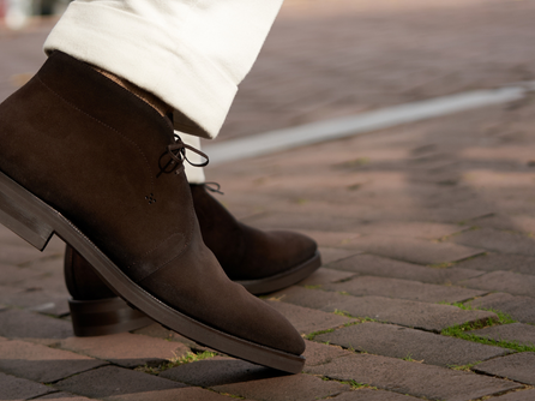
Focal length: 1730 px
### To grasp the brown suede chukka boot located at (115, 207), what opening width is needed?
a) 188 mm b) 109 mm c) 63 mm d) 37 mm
b

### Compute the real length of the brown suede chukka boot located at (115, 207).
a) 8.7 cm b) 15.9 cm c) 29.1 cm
c

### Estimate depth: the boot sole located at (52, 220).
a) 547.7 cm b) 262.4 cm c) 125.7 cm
c

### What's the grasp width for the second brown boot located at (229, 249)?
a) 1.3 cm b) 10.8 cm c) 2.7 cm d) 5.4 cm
b

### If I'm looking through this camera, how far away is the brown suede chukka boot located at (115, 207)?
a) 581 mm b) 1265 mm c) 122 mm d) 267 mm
b

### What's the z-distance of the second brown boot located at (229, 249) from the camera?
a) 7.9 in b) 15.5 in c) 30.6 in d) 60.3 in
d

